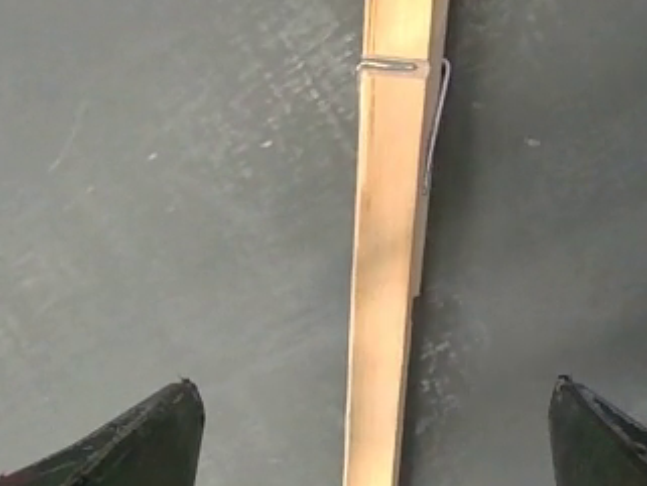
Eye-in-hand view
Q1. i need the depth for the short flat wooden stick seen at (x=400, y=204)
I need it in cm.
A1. about 15.1 cm

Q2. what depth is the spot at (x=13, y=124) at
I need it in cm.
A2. about 19.1 cm

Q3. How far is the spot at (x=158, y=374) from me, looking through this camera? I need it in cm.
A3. about 20.3 cm

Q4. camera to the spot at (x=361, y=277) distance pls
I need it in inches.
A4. about 6.3 in

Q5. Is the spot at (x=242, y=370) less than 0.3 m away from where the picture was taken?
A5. yes

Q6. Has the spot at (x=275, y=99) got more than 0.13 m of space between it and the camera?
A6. yes

